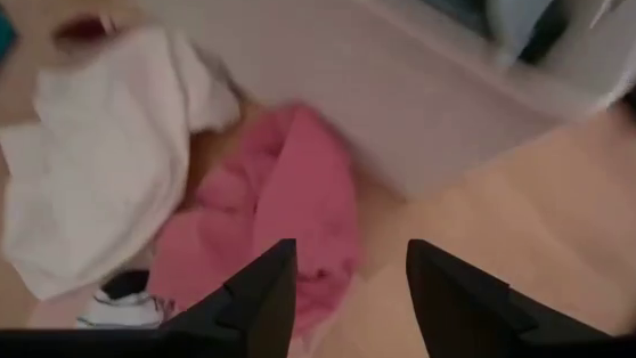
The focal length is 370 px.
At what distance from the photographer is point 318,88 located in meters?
0.260

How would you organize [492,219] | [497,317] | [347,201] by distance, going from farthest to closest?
[492,219], [347,201], [497,317]

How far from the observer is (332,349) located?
0.314 metres

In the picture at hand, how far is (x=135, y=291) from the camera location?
0.297 m

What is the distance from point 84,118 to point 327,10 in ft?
0.817

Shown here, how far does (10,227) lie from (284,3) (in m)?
0.306

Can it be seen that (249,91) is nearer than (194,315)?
No

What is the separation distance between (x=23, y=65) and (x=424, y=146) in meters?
0.404

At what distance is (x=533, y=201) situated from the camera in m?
0.370

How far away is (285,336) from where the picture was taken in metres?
0.088

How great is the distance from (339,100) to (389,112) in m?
0.043

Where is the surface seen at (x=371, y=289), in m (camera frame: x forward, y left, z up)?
(0.333, -0.048, -0.100)

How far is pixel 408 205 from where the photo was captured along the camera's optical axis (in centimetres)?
35.9

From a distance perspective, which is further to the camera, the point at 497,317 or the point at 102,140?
the point at 102,140

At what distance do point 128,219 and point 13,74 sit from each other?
0.710 feet

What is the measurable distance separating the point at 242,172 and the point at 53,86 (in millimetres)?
182

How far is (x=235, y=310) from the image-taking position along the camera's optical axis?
0.064m

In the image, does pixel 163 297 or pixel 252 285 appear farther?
pixel 163 297

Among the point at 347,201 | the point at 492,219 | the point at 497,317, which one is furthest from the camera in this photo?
the point at 492,219

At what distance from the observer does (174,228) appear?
0.312 meters

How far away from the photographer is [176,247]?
1.003ft

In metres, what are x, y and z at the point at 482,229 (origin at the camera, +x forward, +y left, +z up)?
(0.357, -0.160, -0.050)

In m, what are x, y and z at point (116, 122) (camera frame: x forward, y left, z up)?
(0.311, 0.170, 0.047)
